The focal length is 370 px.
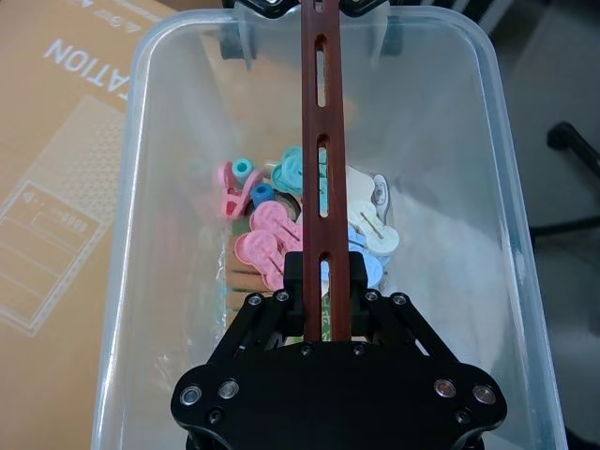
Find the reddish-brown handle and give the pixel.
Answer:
[321,141]

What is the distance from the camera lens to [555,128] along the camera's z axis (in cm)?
113.4

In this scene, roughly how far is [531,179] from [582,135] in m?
0.237

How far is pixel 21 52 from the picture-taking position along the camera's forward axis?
568 mm

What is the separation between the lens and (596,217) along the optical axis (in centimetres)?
97.4

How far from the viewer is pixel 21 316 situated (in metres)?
0.482

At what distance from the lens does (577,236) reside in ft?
3.383

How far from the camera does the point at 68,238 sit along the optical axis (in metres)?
0.508

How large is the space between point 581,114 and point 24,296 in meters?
1.519

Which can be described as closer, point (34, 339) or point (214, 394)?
point (214, 394)

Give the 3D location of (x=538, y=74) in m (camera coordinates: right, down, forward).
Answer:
(0.788, -0.495, 1.192)

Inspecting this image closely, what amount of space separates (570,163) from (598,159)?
78 mm

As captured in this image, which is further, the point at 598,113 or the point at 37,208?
the point at 598,113

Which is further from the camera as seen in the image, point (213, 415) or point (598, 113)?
point (598, 113)

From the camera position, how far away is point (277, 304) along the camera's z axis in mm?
149

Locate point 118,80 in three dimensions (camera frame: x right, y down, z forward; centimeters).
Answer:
(-27.8, -22.6, 56.5)

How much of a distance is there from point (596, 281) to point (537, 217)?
22.8 cm

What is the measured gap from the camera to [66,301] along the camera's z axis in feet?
1.605
